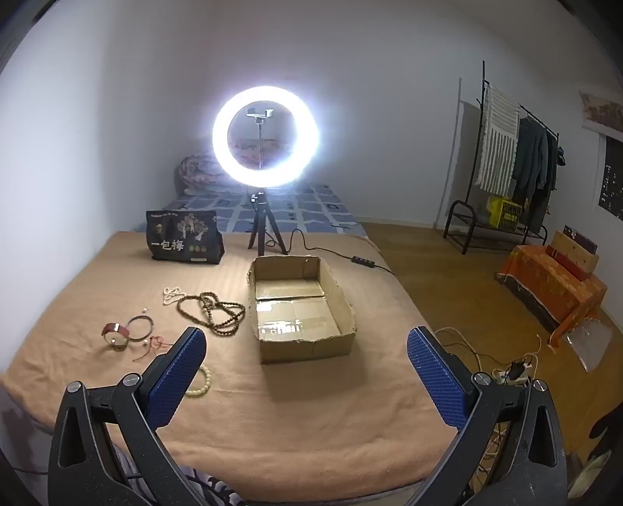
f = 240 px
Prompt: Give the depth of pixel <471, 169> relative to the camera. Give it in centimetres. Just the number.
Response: 182.7

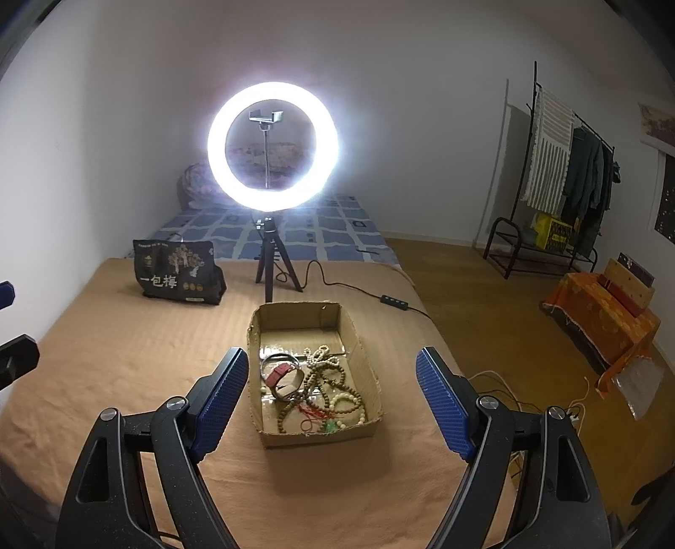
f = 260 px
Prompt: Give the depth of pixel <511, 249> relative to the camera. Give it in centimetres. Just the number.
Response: 202.1

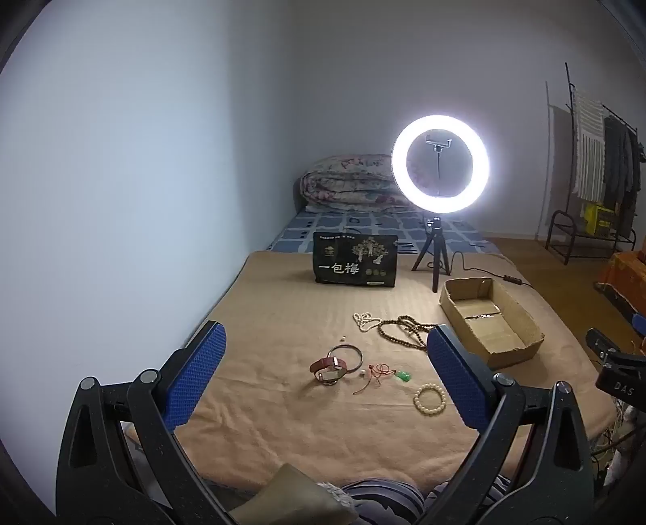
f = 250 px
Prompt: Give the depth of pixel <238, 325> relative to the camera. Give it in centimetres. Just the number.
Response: 55.0

